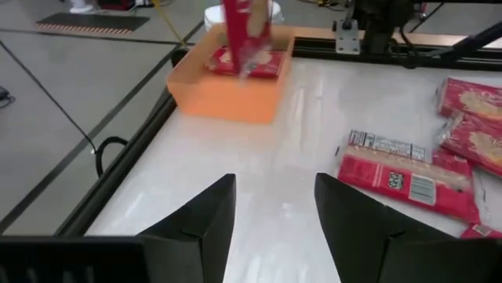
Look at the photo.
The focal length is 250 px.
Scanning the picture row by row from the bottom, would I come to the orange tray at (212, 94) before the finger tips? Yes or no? No.
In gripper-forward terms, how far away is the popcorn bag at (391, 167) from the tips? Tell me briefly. About 20.6 cm.
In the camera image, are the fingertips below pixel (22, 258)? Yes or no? No.
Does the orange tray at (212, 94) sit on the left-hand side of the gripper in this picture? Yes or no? Yes.
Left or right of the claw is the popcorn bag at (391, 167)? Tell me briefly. Right for the popcorn bag at (391, 167).
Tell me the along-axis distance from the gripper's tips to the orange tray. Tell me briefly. 30.9 cm or so.
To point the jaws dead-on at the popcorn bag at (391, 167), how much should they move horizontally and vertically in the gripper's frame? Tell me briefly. Move 17.1 cm to the right and 8.8 cm down.
